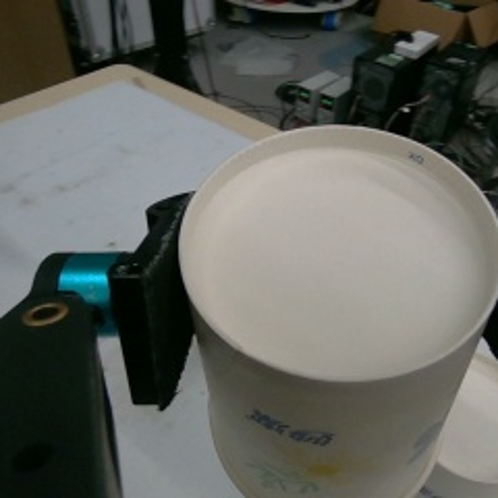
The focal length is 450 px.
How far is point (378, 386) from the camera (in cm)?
6.9
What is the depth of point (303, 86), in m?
1.88
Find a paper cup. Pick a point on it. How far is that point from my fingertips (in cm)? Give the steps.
Where the fingertips would meet: at (330, 274), depth ~ 11.2 cm
Paper cup: at (341, 247), depth ~ 8.7 cm
Ahead = object depth - fingertip depth = 8.7 - 11.2 = -2.5 cm
Right of the fingertips ~ 0.0 cm
Down from the fingertips ~ -0.7 cm
Distance = sqrt(ahead**2 + right**2 + down**2) = sqrt((-2.5)**2 + 0.0**2 + (-0.7)**2) = 2.6 cm
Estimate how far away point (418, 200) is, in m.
0.10
